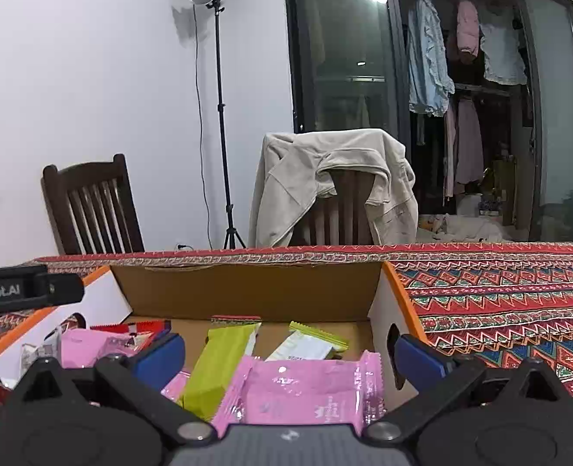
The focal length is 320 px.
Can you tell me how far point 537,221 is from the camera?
1.860m

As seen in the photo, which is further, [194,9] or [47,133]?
[194,9]

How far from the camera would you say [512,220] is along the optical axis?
3.045 m

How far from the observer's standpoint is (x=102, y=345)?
22.1 centimetres

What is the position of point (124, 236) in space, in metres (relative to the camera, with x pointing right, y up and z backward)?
(-0.579, -0.005, -1.057)

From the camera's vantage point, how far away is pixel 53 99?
0.715 meters

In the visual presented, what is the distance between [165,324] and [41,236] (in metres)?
0.690

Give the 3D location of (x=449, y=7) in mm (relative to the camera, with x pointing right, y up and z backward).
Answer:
(1318, 1901, -1924)

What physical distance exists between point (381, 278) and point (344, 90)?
5.869 feet

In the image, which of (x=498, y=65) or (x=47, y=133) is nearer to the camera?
(x=47, y=133)

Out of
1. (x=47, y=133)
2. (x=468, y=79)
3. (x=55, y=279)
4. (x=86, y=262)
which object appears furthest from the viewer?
(x=468, y=79)

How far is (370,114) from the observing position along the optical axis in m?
1.846

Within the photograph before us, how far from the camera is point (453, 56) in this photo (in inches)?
84.81

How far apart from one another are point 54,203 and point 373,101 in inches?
69.00

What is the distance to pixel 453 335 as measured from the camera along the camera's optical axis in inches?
11.23

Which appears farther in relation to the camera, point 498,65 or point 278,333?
point 498,65

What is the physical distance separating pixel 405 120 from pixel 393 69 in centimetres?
32.8

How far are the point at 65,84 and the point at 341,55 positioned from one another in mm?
1544

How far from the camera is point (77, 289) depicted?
14.1 cm

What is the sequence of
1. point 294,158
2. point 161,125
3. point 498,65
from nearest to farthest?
point 294,158
point 161,125
point 498,65

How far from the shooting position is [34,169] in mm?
668

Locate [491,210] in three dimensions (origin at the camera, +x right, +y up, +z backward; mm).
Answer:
(2360, 303, -3197)

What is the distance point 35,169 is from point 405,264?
91.9cm
